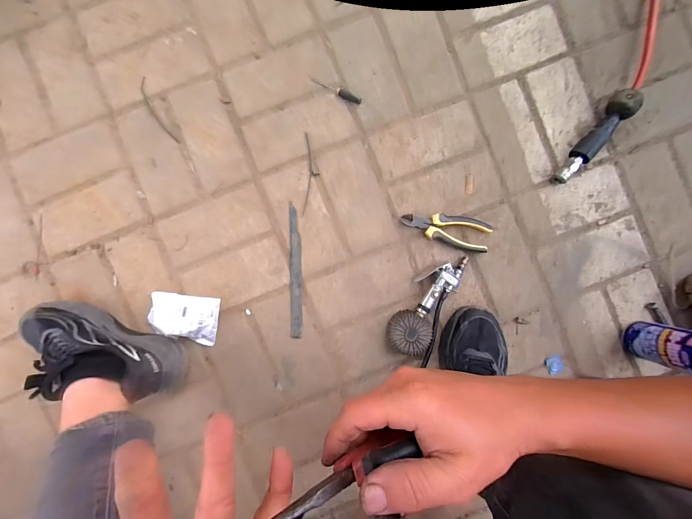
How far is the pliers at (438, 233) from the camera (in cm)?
53.1
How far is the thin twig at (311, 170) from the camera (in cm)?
54.1
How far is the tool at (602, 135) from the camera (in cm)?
51.2
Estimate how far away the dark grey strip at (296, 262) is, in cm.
53.9
